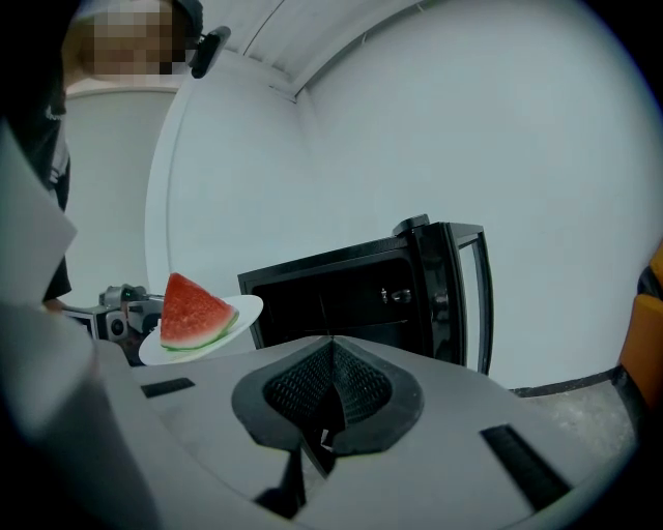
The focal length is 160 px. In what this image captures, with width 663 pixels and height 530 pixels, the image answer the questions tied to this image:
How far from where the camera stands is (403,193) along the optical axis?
29.71 inches

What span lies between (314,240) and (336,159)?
59.1cm

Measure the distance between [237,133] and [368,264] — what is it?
1128mm

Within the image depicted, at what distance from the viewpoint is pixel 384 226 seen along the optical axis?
85.0 centimetres

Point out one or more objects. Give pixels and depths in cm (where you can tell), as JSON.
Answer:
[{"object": "wedge", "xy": [194, 312], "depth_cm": 10.3}, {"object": "fridge", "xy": [351, 291]}, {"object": "plate", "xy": [243, 310]}]

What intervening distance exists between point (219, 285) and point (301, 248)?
502mm

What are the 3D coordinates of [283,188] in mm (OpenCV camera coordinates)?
(-310, -465, 907)

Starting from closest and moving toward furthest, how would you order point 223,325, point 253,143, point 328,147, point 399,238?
point 223,325
point 399,238
point 253,143
point 328,147

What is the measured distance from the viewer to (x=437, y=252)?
6.38 inches

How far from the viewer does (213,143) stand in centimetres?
60.8

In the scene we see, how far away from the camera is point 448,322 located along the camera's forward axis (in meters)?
0.160

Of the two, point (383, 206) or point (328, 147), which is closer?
point (383, 206)

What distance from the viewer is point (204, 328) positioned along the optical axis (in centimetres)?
10.2

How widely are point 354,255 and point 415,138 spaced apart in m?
0.863

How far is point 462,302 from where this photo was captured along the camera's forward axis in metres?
0.149

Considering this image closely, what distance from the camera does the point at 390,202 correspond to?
2.665ft

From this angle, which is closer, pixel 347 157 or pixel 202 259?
pixel 202 259

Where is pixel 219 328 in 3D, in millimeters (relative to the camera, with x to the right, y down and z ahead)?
(-94, 55, 107)
